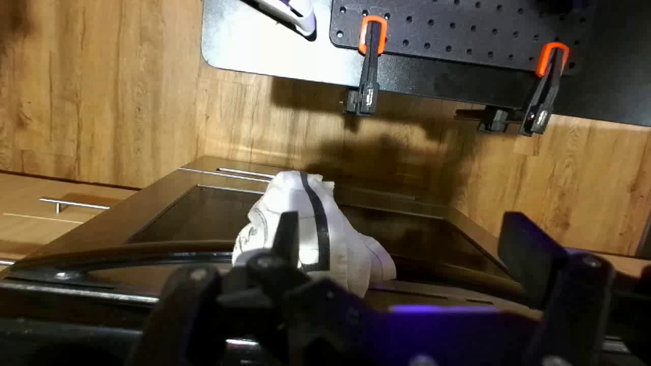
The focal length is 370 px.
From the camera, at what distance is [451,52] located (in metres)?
0.433

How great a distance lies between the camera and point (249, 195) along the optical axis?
853 millimetres

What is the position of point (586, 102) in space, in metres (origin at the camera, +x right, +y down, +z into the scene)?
(0.326, -0.102, 0.472)

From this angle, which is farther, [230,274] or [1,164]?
[1,164]

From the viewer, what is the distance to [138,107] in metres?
1.174

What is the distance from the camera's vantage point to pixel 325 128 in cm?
124.2

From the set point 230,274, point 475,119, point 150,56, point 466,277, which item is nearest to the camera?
point 230,274

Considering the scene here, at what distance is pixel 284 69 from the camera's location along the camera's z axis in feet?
1.440

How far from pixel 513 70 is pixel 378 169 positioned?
33.36 inches

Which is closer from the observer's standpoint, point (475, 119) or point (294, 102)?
point (475, 119)

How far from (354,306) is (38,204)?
1056 millimetres

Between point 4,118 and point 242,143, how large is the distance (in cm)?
72.4

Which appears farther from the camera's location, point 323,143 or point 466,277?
point 323,143

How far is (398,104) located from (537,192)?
24.31 inches

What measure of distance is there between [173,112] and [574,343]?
4.144 feet

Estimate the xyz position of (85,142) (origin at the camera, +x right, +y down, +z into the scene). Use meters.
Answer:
(-0.771, -0.131, 1.183)

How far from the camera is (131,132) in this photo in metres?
1.187

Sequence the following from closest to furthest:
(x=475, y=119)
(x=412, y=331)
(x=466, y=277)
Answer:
1. (x=412, y=331)
2. (x=466, y=277)
3. (x=475, y=119)

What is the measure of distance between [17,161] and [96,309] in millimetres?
1133

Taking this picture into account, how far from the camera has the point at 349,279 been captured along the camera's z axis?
413mm

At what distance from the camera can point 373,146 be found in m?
1.271

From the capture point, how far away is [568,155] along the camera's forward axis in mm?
1335

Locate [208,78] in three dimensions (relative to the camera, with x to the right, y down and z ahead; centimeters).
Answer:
(-37.7, -33.1, 117.2)
